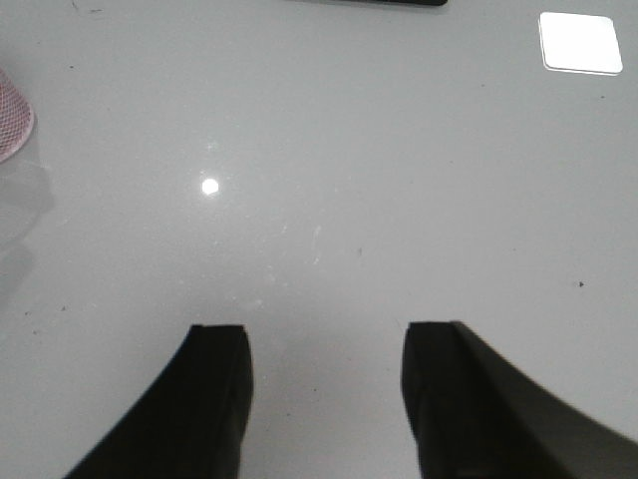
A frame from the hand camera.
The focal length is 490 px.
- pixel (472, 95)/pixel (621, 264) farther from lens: pixel (472, 95)
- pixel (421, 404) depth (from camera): 95 millimetres
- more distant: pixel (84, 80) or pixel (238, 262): pixel (84, 80)
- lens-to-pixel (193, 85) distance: 409 millimetres
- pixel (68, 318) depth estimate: 319 millimetres
